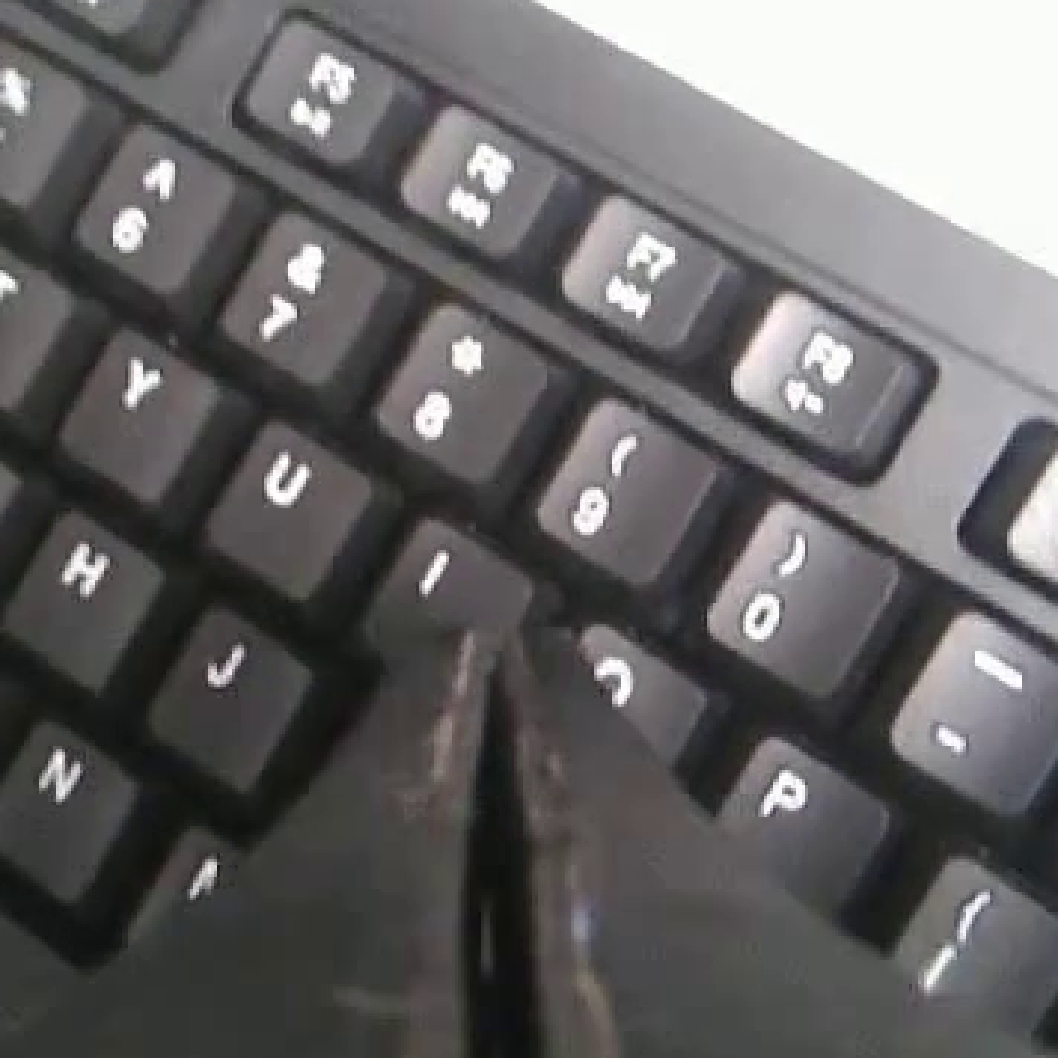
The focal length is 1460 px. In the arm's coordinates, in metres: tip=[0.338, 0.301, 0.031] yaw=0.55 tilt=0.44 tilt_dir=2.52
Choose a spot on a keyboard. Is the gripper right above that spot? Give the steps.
Keyboard: at (102, 295)
Where the gripper would land: (527, 759)
Gap right in the image ~ -0.048 m
Gap up in the image ~ 0.046 m
Image right, in the arm's axes = (cos(yaw), sin(yaw)) = (cos(0.55), sin(0.55)) = (0.853, 0.523)
Image up, in the arm's axes = (-sin(yaw), cos(yaw)) = (-0.523, 0.853)
Move = gap right * image right + gap up * image up = -0.048 * (0.853, 0.523) + 0.046 * (-0.523, 0.853) = (-0.065, 0.014) m
Goal = tip + move = (0.338, 0.301) + (-0.065, 0.014) = (0.273, 0.315) m
Length of the move = sqrt((-0.065)**2 + 0.014**2) = 0.066 m
Lined up (within 0.02 m)? 0.066 >= 0.02, so no
